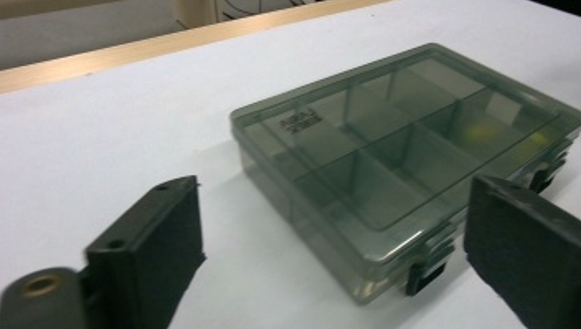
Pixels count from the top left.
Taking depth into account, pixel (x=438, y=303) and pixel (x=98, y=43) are 219.8 centimeters apart.
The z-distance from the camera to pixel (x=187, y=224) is 9.1 centimeters.
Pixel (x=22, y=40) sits 195.3 centimeters from the camera.
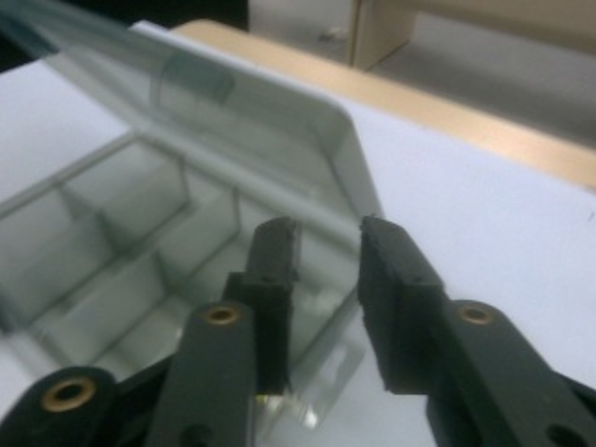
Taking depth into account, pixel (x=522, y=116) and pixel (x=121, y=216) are 184.1 centimeters apart.
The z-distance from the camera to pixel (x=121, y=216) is 24.7 centimeters.
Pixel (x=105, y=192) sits 27.9 centimeters from the camera.
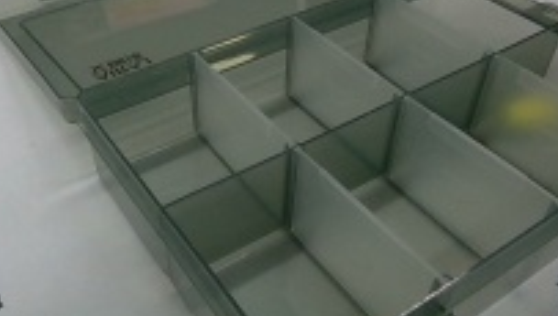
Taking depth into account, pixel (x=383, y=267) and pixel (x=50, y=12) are 22.9 centimeters apart.
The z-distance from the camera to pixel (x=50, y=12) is 31.0 centimeters.
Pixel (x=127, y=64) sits 28.5 centimeters from the camera.
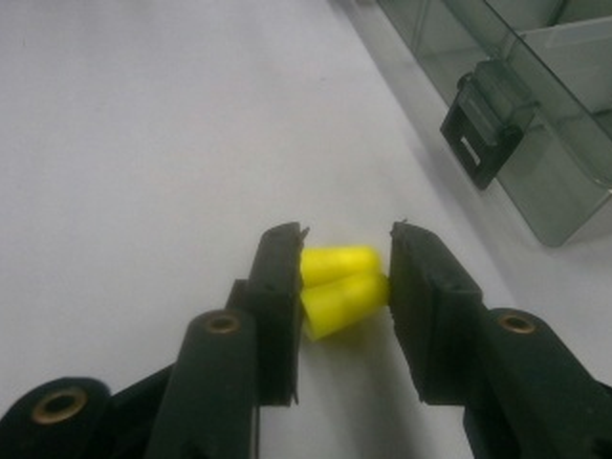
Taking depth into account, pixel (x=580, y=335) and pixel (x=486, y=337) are 7.0 centimeters apart.
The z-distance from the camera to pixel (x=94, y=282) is 12.5 centimeters.
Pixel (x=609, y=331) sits 11.4 centimeters from the camera.
